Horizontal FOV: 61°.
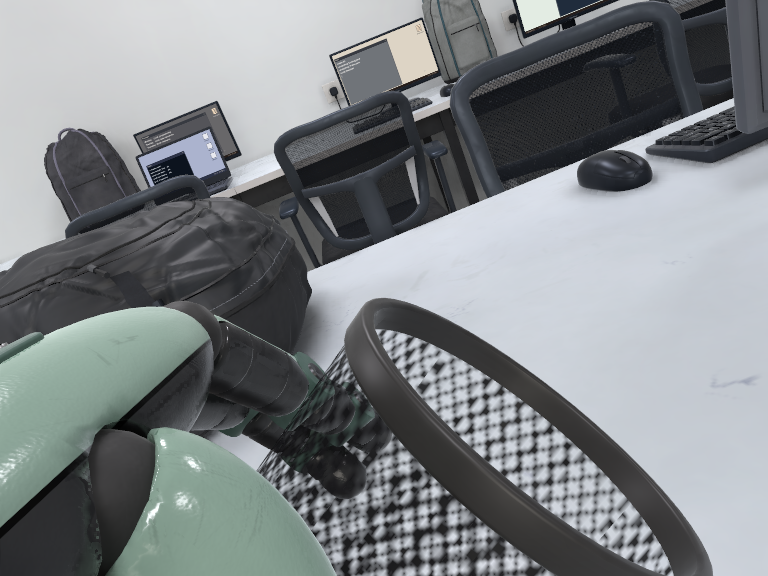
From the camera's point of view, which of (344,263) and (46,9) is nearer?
(344,263)

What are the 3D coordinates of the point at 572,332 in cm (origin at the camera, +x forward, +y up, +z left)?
(51.9, -3.5, -15.0)

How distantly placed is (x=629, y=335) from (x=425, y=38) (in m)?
2.35

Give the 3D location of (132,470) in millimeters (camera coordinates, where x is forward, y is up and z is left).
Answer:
(73, -20, 28)

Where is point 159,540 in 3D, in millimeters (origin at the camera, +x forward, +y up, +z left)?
(69, -27, 24)

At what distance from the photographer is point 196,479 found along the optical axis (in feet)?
0.24

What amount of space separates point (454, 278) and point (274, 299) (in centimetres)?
20.5

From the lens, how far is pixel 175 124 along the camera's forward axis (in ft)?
8.47

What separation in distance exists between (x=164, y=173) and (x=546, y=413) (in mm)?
2561

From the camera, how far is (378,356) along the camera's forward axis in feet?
0.36

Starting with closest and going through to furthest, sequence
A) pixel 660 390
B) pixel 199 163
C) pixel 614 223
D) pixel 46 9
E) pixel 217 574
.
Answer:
pixel 217 574 → pixel 660 390 → pixel 614 223 → pixel 199 163 → pixel 46 9

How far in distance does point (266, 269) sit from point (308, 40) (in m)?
2.46

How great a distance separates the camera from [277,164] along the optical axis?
247.1 cm

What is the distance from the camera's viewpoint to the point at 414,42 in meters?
2.60

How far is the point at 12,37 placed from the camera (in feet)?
8.89

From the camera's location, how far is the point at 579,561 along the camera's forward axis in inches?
3.64

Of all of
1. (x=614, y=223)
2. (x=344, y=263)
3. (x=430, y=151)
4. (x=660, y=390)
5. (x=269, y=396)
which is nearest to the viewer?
(x=269, y=396)

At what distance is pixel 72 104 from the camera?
2815 mm

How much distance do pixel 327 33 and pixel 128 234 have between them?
247.2cm

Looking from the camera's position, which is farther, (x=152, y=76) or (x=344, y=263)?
(x=152, y=76)

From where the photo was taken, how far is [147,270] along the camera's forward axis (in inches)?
23.12

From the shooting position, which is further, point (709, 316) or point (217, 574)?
point (709, 316)

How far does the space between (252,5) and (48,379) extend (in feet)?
9.90
